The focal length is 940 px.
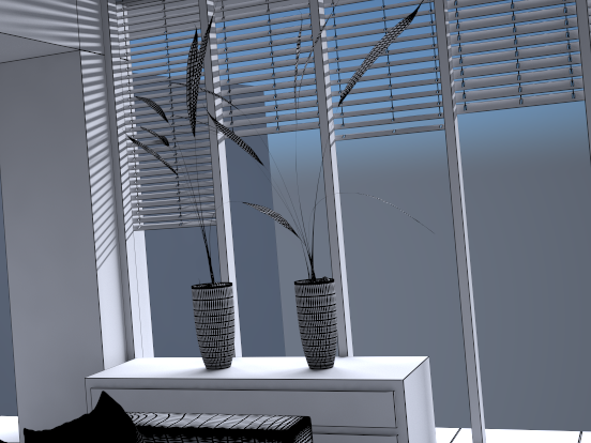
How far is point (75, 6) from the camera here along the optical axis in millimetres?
5138

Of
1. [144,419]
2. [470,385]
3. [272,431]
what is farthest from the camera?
[470,385]

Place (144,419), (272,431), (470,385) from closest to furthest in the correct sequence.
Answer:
1. (272,431)
2. (144,419)
3. (470,385)

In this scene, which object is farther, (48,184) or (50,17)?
(48,184)

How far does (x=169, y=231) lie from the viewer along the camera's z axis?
15260 millimetres

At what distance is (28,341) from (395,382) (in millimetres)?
2226

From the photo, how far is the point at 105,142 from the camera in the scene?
17.6 feet

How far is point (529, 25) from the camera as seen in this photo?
4.78 meters

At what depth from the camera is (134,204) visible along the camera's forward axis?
553cm

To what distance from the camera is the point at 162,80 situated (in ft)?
17.8

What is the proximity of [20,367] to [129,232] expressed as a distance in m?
1.00

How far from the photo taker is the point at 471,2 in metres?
4.84

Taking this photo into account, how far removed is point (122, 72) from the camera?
549 centimetres

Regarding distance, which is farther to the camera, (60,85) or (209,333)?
(60,85)

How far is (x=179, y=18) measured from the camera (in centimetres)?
624

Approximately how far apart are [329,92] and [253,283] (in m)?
12.5

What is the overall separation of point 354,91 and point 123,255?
1.63 m

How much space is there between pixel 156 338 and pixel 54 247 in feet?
31.9

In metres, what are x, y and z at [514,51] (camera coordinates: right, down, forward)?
(1.09, -0.85, 4.80)

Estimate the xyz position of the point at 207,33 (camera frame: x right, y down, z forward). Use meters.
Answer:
(-0.45, -0.95, 4.70)

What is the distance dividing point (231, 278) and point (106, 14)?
5.60ft

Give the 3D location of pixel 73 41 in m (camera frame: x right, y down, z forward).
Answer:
(-1.23, -1.00, 5.10)
